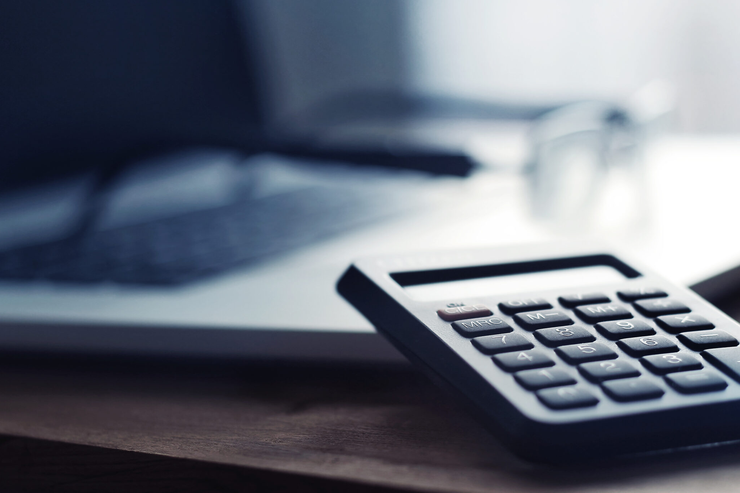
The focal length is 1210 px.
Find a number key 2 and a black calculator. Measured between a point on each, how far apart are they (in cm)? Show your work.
Number key 2: at (607, 370), depth ≈ 24.2 cm
Black calculator: at (580, 350), depth ≈ 25.1 cm
Offset in the image plane ≈ 0.5 cm
Depth offset = 25.1 - 24.2 = 0.9 cm
Total distance = √(offset in the image plane² + depth offset²) = √(0.5² + 0.9²) = 1.0 cm
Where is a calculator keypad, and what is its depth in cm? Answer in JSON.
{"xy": [604, 356], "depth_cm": 25.0}
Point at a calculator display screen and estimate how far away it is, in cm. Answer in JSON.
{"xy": [516, 283], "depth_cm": 30.0}
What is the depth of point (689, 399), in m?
0.236
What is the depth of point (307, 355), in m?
0.292
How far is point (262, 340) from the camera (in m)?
0.293
